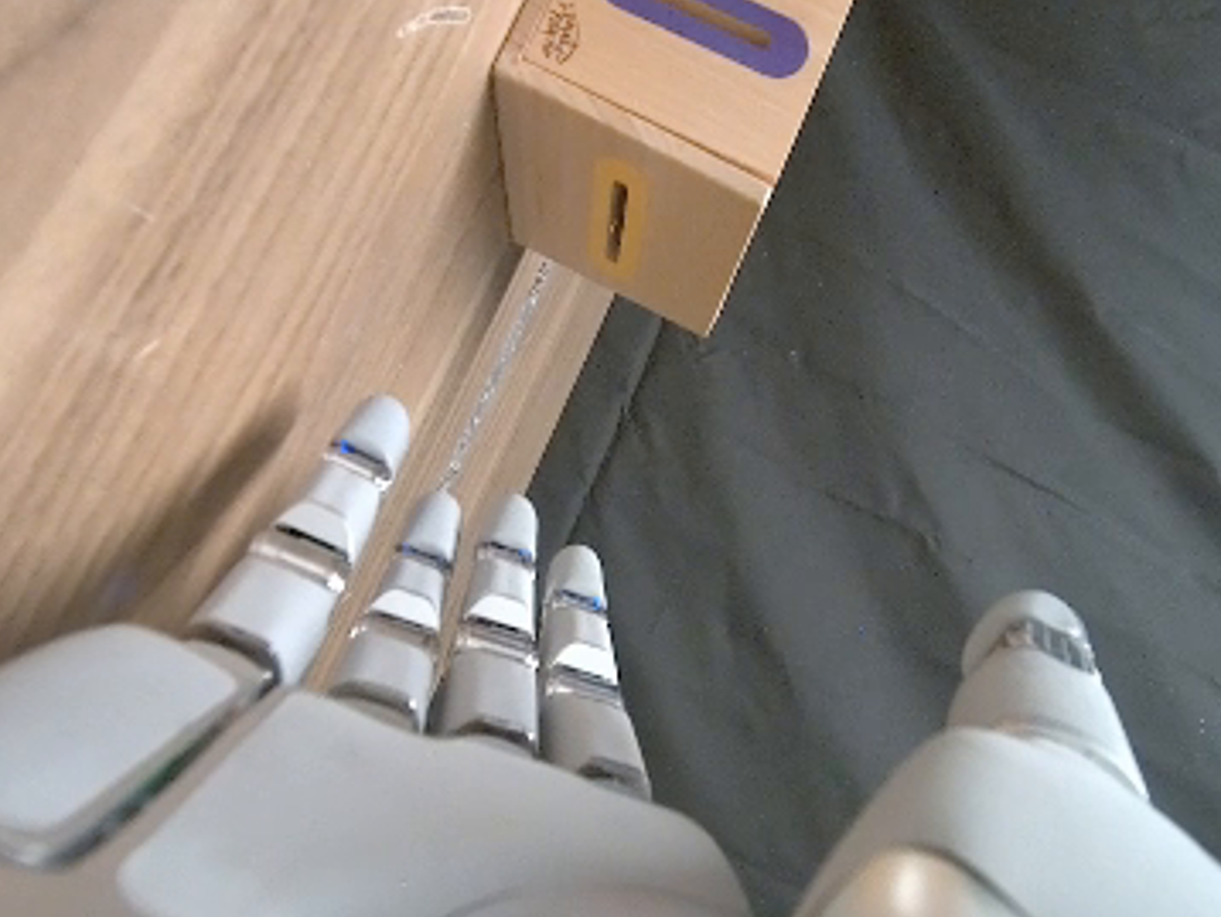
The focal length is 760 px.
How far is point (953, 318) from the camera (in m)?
0.709
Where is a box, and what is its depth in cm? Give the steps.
Location: (677, 32)
Opposite edges: (518, 22), (789, 142)
Span in the image = sqrt((789 - 518)**2 + (142 - 22)**2) = 296 px
Physical span ~ 8.6 cm
Distance = focal length * physical span / span in the image = 760 * 8.6 / 296 = 22.1 cm
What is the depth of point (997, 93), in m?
0.757
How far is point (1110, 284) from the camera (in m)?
0.724
